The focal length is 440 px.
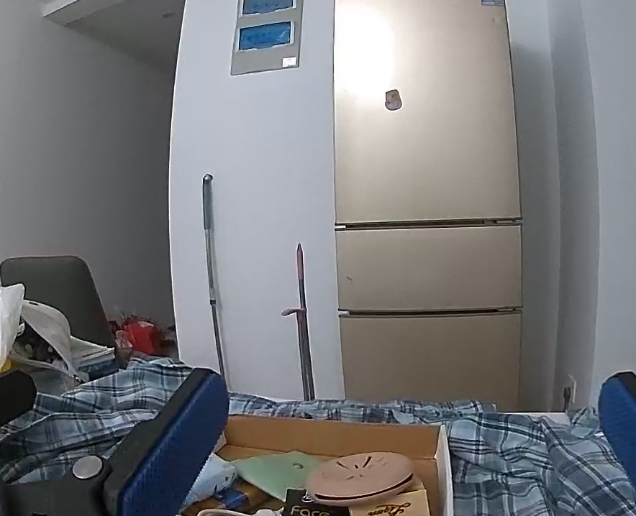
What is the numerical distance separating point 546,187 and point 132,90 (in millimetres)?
3237

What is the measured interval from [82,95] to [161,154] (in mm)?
1021

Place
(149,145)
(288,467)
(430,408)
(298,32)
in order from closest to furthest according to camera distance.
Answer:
(288,467), (430,408), (298,32), (149,145)

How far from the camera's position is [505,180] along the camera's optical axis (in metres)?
1.114

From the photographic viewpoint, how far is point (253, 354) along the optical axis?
193.0cm

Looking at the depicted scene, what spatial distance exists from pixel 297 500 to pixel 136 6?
3.104m

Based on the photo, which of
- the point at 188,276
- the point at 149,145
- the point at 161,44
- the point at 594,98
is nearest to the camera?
the point at 594,98

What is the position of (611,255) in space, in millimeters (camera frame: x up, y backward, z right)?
(3, -1107, 863)

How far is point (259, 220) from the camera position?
6.131 ft

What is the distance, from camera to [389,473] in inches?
11.34

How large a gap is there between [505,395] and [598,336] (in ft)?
1.153

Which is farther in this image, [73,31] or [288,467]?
[73,31]

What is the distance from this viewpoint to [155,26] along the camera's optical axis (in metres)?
2.810

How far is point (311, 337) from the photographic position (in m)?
1.836

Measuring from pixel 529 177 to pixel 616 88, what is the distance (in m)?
0.561

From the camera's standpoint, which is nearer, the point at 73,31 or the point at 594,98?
the point at 594,98

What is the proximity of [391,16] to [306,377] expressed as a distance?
1218 mm

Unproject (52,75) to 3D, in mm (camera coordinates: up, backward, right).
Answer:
(1207, -2487, -1923)

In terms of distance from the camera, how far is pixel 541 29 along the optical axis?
147.8 centimetres

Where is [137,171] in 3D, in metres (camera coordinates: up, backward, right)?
(0.694, -3.440, -1.538)

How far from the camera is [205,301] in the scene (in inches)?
77.80

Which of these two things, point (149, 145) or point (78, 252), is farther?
point (149, 145)

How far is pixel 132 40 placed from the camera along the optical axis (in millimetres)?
3002
